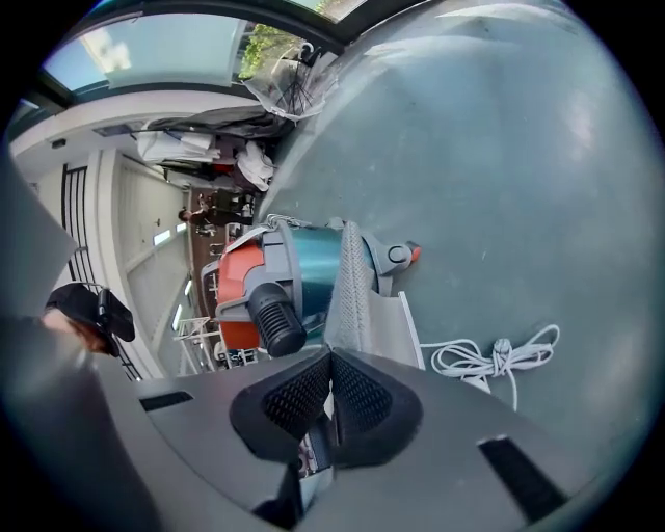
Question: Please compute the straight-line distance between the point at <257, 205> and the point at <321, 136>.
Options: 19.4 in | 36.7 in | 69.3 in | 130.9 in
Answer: 69.3 in

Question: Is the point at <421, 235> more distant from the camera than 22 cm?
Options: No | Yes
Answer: Yes

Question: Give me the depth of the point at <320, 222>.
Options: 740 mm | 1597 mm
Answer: 740 mm

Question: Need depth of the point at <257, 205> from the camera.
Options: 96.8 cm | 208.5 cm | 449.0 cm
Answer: 208.5 cm

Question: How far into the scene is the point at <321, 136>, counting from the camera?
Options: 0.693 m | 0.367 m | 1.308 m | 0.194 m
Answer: 0.693 m

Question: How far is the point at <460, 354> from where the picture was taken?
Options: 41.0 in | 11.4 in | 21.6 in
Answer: 11.4 in

